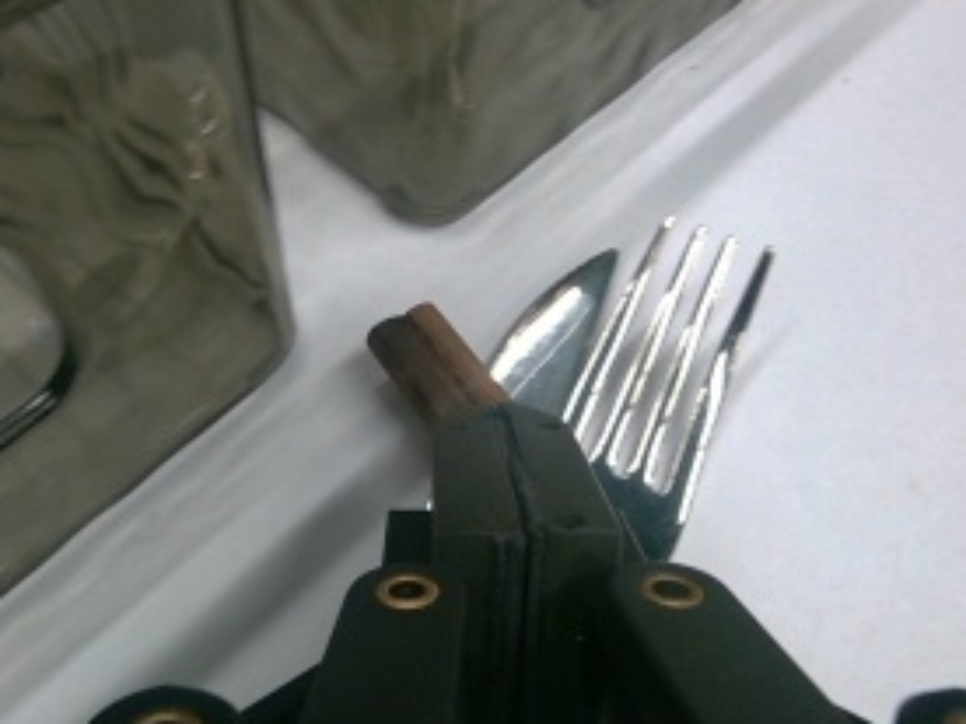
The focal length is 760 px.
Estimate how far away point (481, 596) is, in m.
0.08
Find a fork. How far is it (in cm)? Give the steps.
Location: (642, 424)
Endpoints: (588, 363), (718, 405)
Apparent size = √((718 − 588)² + (405 − 363)²) = 137 px
Physical size ≈ 2.4 cm
Depth = focal length × physical size / apparent size = 760 × 2.4 / 137 = 13.3 cm
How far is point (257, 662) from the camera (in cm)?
11.1
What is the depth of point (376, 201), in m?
0.15
